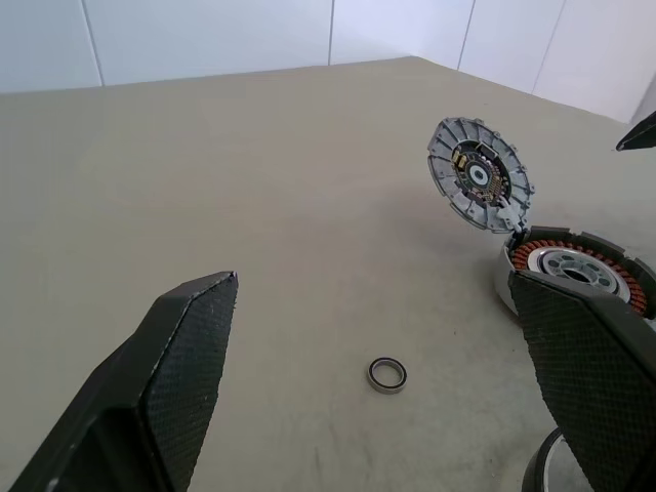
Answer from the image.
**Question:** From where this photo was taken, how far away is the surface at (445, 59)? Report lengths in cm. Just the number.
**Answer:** 87.3

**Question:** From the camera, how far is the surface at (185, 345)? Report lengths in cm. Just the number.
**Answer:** 7.1

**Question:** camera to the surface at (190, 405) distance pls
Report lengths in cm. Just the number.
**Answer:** 7.2

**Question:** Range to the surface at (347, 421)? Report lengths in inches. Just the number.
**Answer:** 7.3

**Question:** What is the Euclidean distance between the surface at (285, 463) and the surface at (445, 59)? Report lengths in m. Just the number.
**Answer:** 0.906

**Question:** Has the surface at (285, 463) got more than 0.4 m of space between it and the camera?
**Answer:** no

